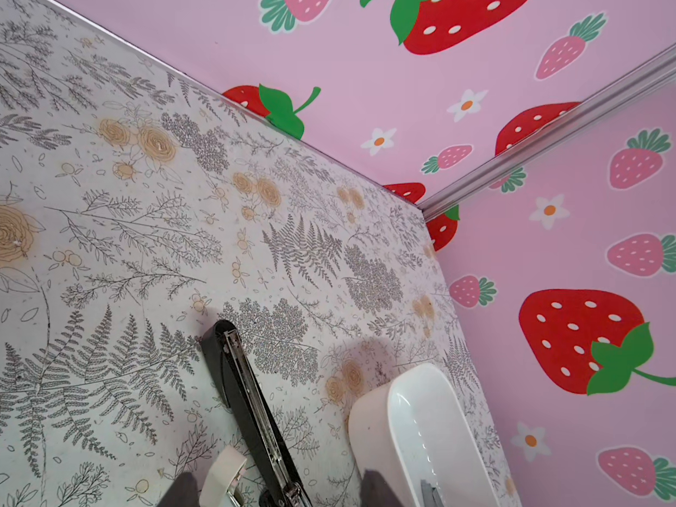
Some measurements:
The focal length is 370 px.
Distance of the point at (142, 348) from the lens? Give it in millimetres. 260 millimetres.
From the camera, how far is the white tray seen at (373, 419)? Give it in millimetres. 366 millimetres.
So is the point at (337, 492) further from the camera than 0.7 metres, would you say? No.
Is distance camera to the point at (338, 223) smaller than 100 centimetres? Yes.
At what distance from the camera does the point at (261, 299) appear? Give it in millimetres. 379 millimetres.
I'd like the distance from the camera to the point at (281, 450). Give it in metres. 0.290 metres.
